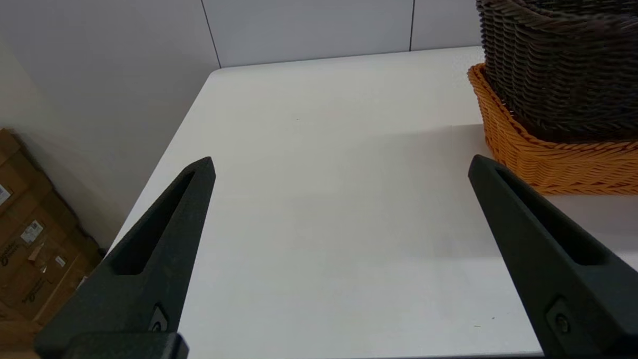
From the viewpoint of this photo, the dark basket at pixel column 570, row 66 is 10.5 in away.
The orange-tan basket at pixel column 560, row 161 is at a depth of 11.9 in.
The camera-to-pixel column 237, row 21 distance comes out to 25.5 in.
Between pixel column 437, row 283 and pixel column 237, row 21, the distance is 23.1 in.
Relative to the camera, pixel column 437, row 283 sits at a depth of 11.9 in.
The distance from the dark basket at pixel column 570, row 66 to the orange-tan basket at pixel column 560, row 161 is 3.3 in.
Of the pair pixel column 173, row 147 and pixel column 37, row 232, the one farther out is pixel column 37, row 232.
